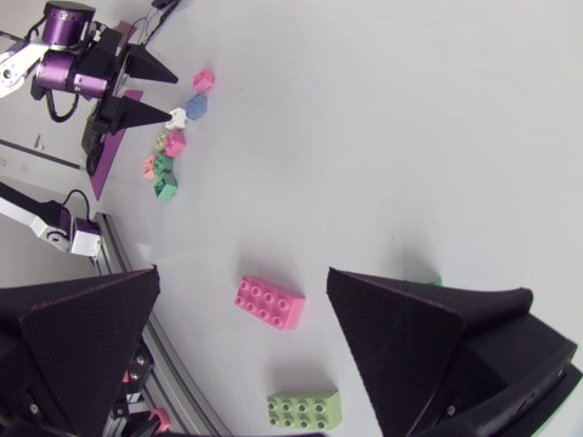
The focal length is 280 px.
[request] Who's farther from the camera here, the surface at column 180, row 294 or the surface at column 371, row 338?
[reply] The surface at column 180, row 294.
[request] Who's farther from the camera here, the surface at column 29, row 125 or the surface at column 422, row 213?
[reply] The surface at column 29, row 125.
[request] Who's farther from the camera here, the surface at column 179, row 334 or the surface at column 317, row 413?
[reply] The surface at column 179, row 334.
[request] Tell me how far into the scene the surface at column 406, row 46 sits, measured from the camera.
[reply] 22.0 centimeters.
